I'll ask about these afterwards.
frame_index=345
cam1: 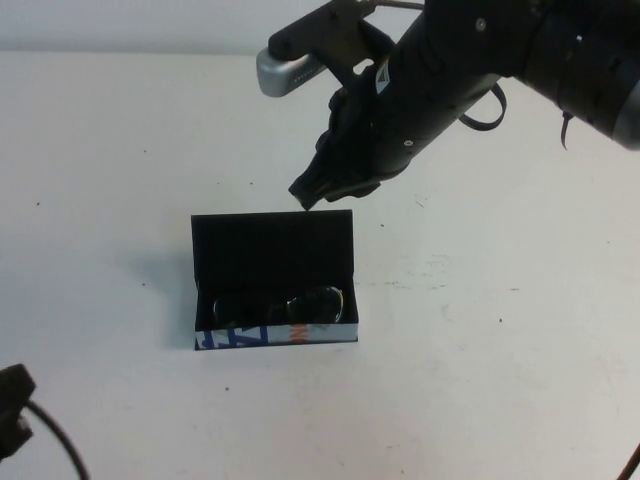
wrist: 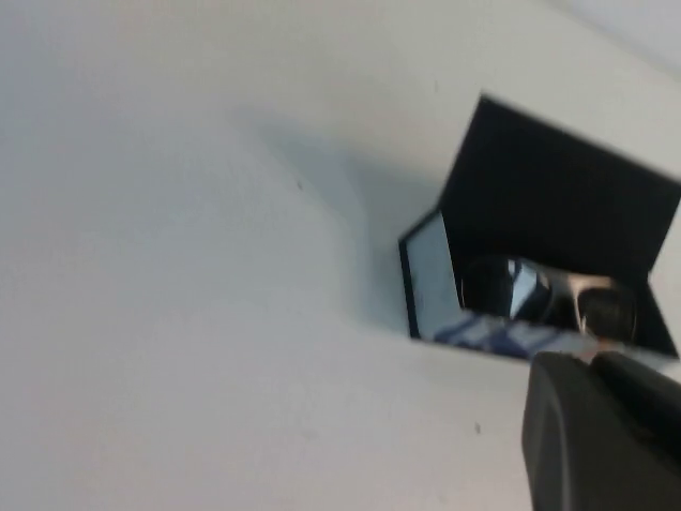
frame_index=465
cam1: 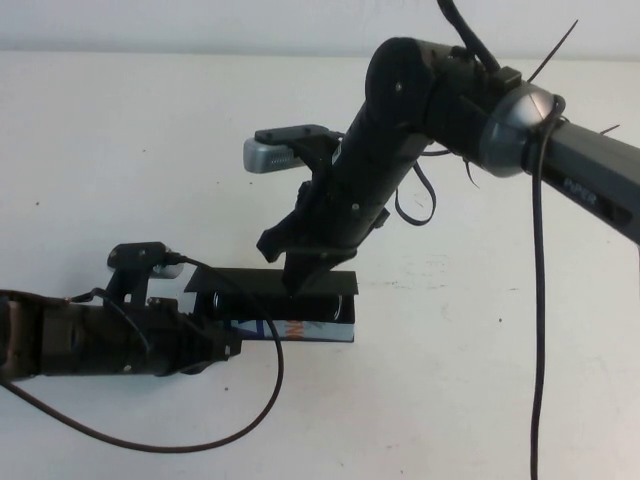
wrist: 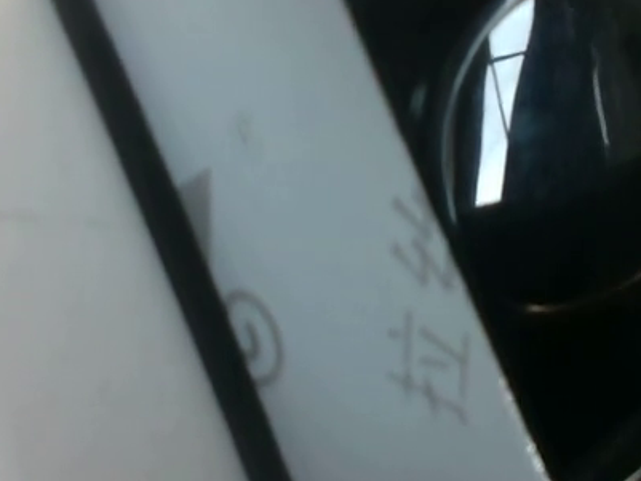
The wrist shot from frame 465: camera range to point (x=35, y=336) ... 0.084 m
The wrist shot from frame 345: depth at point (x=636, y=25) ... 0.681 m
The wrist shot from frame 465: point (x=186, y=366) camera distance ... 0.091 m
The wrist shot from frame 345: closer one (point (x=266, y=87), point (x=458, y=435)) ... point (x=458, y=435)
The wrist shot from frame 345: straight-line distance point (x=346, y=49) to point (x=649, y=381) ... 0.363 m
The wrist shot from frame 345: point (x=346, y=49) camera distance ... 0.422 m
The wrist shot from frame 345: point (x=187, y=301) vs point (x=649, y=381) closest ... point (x=649, y=381)
